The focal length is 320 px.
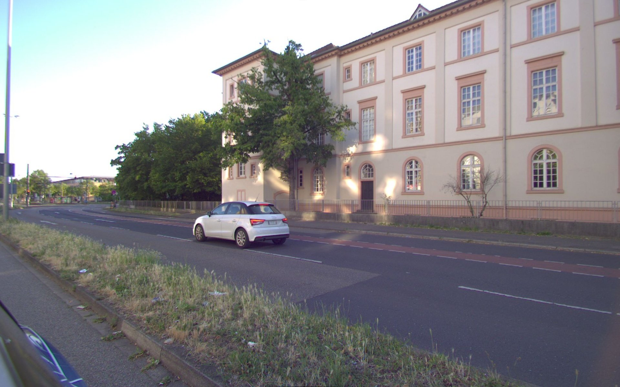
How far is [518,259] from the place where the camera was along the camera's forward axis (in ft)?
27.2

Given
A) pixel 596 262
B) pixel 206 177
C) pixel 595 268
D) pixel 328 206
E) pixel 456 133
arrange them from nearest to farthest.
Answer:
pixel 595 268, pixel 596 262, pixel 456 133, pixel 328 206, pixel 206 177

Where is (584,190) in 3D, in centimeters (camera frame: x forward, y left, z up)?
(1549, -1345, 9)

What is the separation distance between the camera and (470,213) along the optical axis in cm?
1884

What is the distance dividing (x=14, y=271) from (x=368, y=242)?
10147mm

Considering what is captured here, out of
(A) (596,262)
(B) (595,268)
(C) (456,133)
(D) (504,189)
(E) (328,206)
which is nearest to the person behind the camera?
(B) (595,268)

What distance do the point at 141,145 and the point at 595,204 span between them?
40.1 m

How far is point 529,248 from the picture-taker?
34.4 feet

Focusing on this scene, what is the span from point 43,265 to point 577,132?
69.6 ft

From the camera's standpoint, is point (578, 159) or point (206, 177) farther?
point (206, 177)

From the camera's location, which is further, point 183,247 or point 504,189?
point 504,189

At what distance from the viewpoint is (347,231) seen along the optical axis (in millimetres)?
16041

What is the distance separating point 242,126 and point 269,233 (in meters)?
14.7

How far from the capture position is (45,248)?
7977mm

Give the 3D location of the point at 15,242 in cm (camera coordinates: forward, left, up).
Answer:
(988, 890, -149)

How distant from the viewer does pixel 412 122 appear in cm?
2158

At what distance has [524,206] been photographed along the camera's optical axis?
17.1 m

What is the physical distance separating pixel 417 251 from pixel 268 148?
1456 cm

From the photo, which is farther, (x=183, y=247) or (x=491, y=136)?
(x=491, y=136)

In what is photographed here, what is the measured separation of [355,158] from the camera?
2439 centimetres

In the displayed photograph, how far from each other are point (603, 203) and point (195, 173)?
31550mm

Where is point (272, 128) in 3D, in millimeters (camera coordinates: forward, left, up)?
(23366, 2370, 4501)

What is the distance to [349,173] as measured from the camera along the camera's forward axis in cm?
2468
